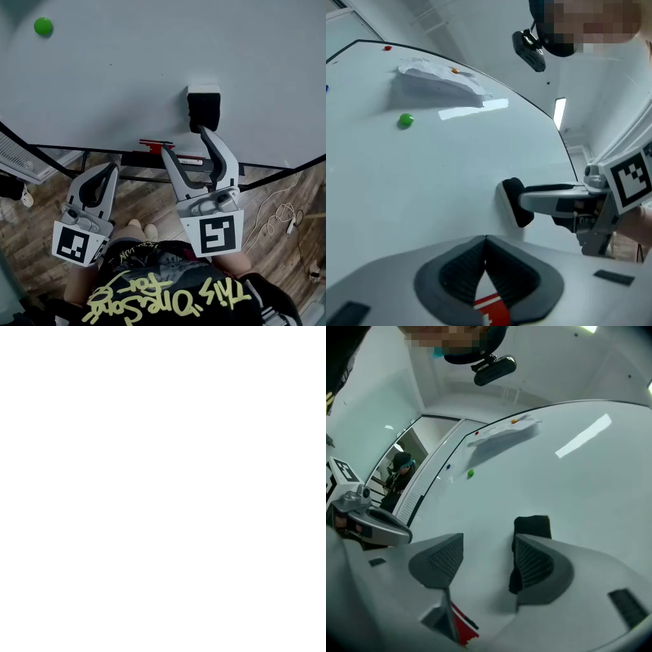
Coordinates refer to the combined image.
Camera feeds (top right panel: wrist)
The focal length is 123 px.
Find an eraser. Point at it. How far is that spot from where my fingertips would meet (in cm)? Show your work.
Where the fingertips would meet: at (492, 232), depth ≈ 11.0 cm
Eraser: at (512, 201), depth ≈ 25.2 cm
Ahead = object depth − fingertip depth = 25.2 − 11.0 = 14.2 cm
Right of the fingertips ≈ 5.1 cm
Down from the fingertips ≈ -0.1 cm
Distance = √(ahead² + right² + down²) = √(14.2² + 5.1² + (-0.1)²) = 15.1 cm
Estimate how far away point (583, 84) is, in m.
1.95
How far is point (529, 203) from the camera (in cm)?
17.8
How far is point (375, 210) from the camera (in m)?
0.15
